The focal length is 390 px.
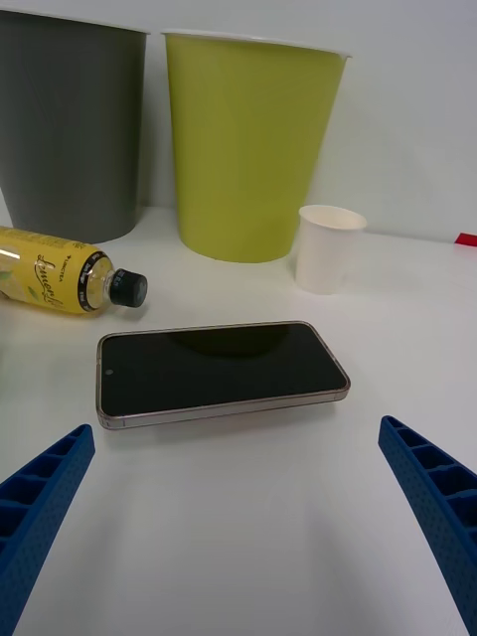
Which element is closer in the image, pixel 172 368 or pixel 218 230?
pixel 172 368

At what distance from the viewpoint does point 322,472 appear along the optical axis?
0.246m

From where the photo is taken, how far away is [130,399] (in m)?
0.227

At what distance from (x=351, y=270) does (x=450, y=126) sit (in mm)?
257

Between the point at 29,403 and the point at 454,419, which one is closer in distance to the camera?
the point at 29,403

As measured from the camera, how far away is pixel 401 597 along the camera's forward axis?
7.52 inches

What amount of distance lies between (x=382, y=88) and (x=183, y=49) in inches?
11.36

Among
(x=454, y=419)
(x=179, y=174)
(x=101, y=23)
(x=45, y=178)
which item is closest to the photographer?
(x=454, y=419)

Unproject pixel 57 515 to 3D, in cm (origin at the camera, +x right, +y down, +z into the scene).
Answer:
(-5.2, 5.7, 11.2)

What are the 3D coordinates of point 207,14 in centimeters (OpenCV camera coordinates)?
(-3.8, -38.2, 48.3)

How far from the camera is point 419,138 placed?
21.58 inches

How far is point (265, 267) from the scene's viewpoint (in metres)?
0.485

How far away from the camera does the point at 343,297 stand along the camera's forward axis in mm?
442

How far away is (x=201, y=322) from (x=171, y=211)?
31.0cm

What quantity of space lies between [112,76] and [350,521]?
0.449 m

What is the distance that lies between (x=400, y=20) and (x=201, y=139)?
0.994ft

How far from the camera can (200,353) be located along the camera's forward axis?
10.65 inches

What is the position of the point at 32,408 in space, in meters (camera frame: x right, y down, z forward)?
(-0.139, 0.061, 0.264)

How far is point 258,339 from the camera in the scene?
29.1cm

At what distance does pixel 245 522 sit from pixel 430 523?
0.132 m

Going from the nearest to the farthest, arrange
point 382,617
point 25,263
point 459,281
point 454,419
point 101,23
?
1. point 382,617
2. point 454,419
3. point 25,263
4. point 101,23
5. point 459,281

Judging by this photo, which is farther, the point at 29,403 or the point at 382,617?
the point at 29,403

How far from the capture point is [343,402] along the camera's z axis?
0.301m
